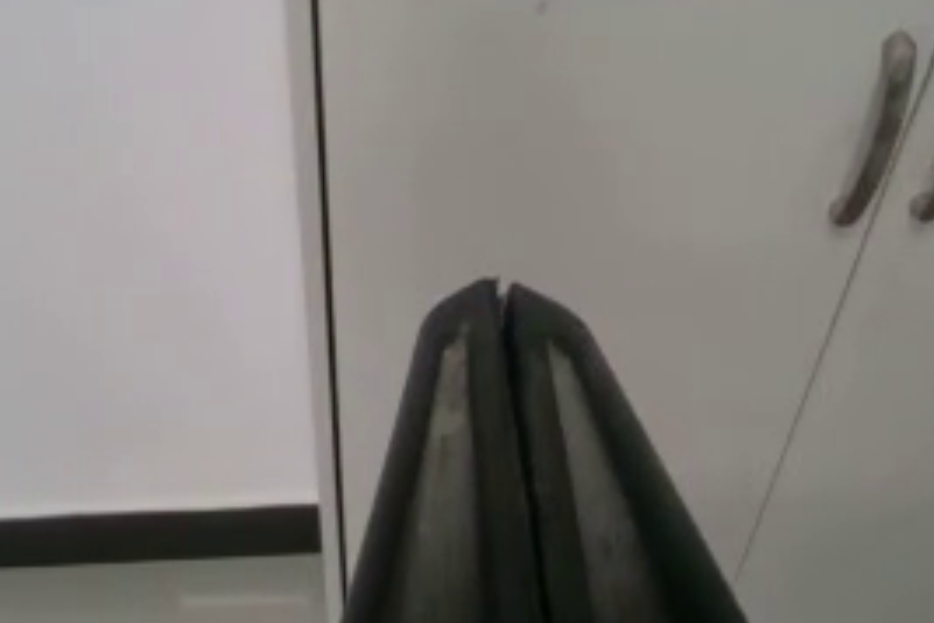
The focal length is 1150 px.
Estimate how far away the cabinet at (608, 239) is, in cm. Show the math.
Real size ≈ 23.4 cm
Edge pixels: (312, 235), (861, 243)
Size in the image = √((861 − 312)² + (243 − 235)²) = 549 px
Depth = focal length × real size / size in the image = 1150 × 23.4 / 549 = 49.0 cm
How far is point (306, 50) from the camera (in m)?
0.388
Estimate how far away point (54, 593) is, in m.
1.007
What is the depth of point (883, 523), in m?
0.648
